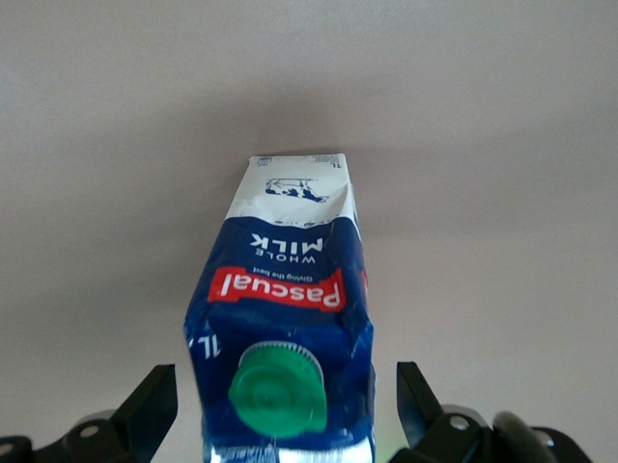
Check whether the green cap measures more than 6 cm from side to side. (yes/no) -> no
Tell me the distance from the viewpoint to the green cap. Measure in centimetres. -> 12.9 cm
